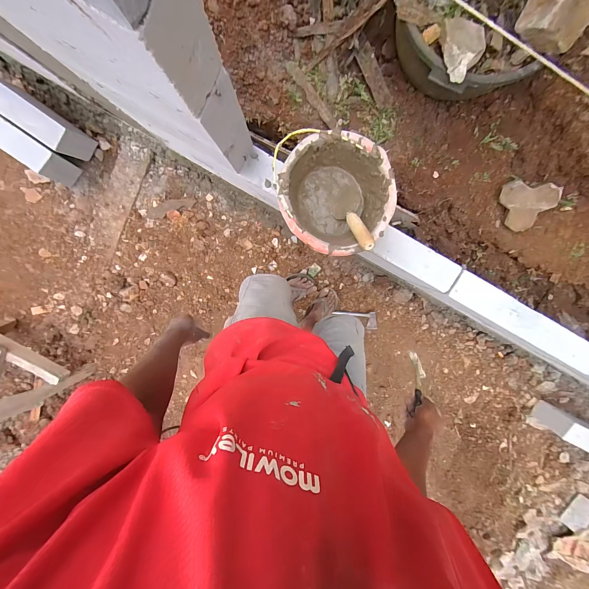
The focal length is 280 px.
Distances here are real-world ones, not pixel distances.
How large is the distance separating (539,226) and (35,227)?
2.210 meters

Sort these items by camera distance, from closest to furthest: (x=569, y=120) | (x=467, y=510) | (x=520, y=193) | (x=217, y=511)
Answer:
(x=217, y=511) → (x=569, y=120) → (x=520, y=193) → (x=467, y=510)

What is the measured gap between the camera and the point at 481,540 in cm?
142.8

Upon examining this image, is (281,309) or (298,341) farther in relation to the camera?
(281,309)

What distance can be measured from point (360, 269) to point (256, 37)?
0.981 metres

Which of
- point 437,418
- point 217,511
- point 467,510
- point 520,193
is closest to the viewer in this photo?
point 217,511

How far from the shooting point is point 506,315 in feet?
3.149

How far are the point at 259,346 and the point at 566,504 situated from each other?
2.290 meters

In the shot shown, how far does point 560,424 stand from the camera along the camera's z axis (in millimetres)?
1431

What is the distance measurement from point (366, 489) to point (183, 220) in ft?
4.476

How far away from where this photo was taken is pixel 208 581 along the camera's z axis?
4.74 inches

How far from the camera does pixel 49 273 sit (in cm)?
140.4

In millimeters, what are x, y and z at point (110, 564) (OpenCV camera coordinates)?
(-78, 115, 121)

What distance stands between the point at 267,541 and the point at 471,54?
1.077 m

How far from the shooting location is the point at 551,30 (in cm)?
70.7

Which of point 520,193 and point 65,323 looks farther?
point 65,323

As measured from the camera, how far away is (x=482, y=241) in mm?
1246

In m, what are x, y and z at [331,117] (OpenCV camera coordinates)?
(0.144, -0.687, 1.107)

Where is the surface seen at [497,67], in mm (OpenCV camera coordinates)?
(573, -641, 805)

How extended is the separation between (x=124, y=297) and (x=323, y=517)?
1.486 metres

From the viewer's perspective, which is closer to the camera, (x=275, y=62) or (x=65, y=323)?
(x=275, y=62)

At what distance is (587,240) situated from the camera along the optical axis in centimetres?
112.4

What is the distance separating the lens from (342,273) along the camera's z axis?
4.568 ft
